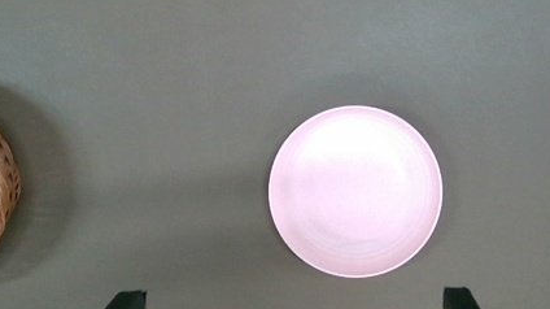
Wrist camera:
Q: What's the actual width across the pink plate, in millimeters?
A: I'd say 196 millimetres.
